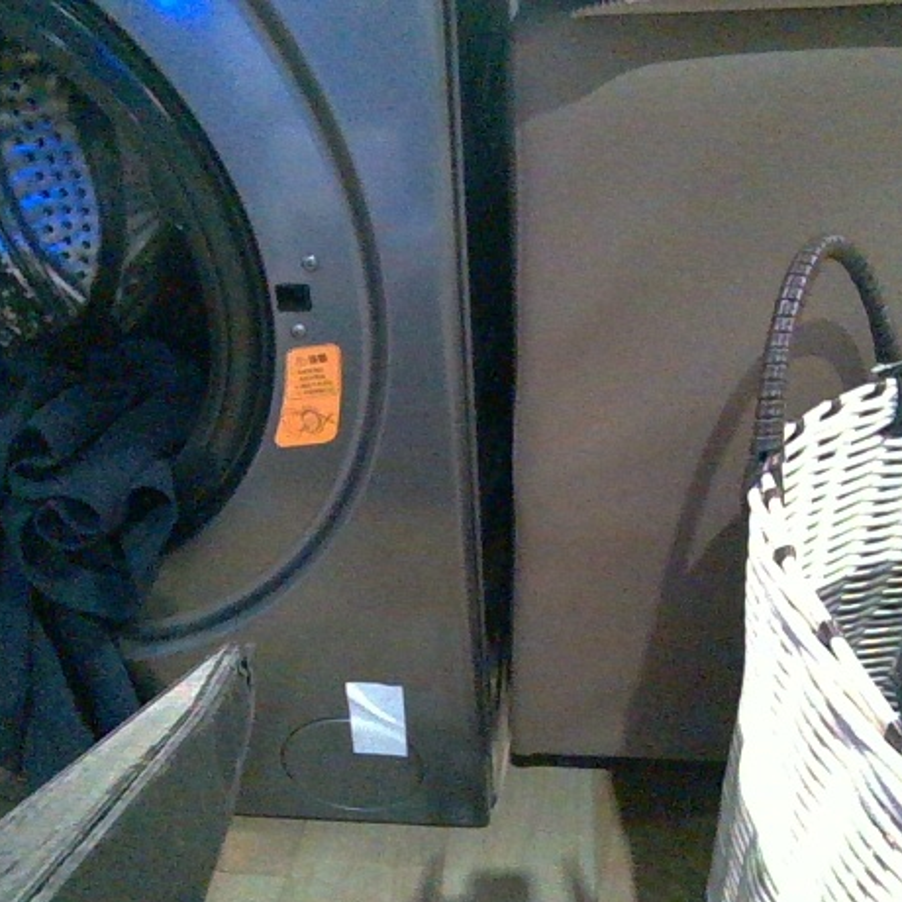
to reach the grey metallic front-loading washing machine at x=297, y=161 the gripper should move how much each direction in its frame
Left 10.3 centimeters, up 1.5 centimeters, forward 32.7 centimeters
